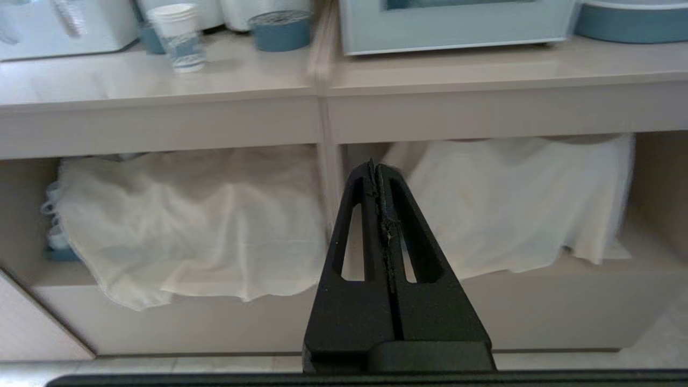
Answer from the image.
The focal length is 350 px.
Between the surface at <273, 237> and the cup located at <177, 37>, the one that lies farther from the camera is the surface at <273, 237>.
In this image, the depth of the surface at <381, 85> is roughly 53.0 cm.
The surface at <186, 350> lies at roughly 109.1 cm from the camera.
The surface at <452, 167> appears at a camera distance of 74.7 cm.
